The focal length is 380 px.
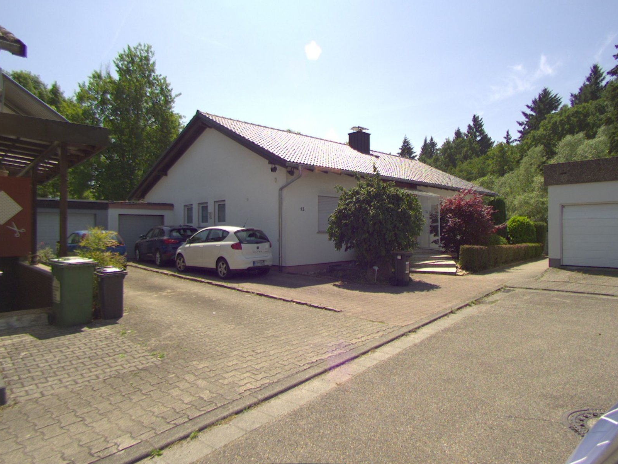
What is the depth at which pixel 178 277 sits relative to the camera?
12.2 meters

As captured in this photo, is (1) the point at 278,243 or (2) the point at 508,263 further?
(2) the point at 508,263

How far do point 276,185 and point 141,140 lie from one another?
23.4 m

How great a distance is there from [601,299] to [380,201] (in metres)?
5.40

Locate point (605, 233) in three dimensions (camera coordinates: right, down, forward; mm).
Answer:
(9832, 44, 12836)

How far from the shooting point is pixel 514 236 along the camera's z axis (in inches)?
941

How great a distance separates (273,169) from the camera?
1292 cm

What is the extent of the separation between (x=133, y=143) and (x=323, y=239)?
80.4 feet

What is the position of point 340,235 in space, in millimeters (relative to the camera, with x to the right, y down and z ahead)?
(899, 105, 11145)

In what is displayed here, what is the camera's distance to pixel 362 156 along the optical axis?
19412 mm

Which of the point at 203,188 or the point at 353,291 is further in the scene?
the point at 203,188

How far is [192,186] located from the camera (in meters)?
18.1

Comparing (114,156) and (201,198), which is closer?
(201,198)

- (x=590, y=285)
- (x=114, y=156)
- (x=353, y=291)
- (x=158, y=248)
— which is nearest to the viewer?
(x=353, y=291)

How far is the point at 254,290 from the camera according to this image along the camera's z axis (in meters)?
9.32

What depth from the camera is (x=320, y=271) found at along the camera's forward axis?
43.1 ft

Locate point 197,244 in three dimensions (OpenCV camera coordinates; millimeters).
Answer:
(-3673, 405, 12640)

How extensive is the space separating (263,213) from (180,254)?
3222 millimetres

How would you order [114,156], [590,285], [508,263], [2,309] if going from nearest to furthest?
[590,285] → [2,309] → [508,263] → [114,156]

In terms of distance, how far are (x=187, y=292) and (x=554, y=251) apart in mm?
12564

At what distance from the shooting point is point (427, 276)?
486 inches

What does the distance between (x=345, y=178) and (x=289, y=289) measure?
21.8 feet

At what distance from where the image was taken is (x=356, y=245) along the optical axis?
36.1ft
